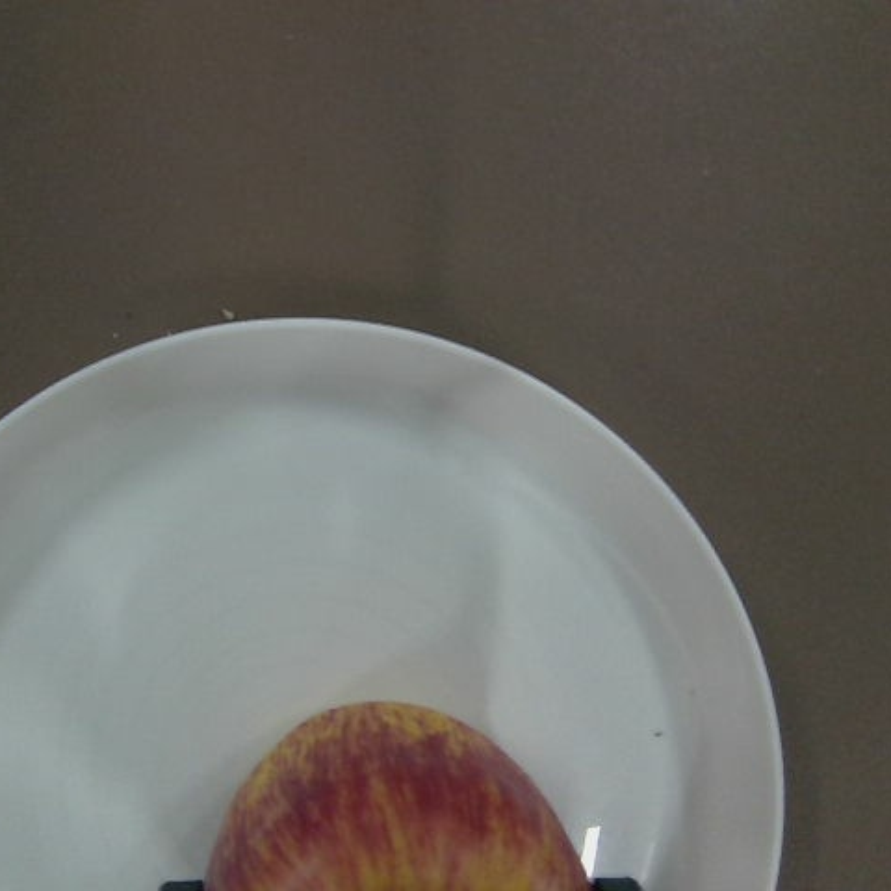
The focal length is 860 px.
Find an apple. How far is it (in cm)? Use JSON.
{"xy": [379, 797], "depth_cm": 14.1}
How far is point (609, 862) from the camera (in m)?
0.181
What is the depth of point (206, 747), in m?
0.179
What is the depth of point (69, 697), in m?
0.178
